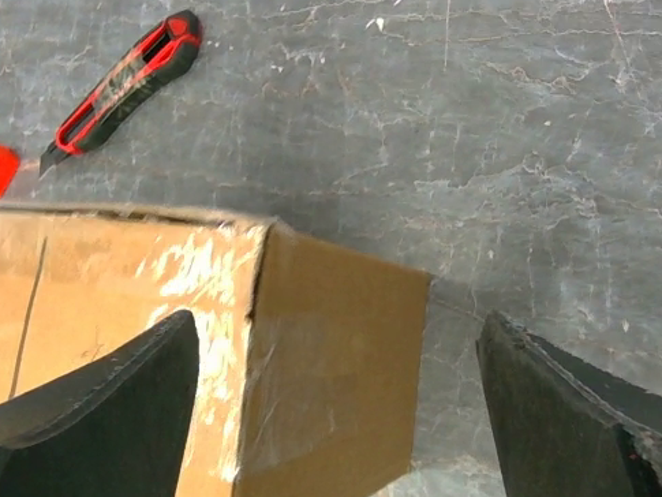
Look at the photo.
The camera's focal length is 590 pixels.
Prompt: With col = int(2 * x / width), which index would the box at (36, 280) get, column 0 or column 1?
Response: Column 0

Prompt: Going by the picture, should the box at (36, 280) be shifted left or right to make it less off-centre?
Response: Right

